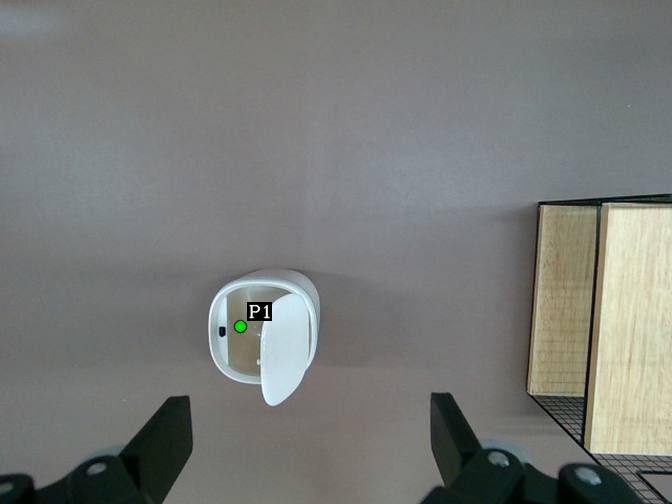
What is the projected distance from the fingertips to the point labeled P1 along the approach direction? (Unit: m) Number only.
0.355

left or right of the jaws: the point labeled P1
left

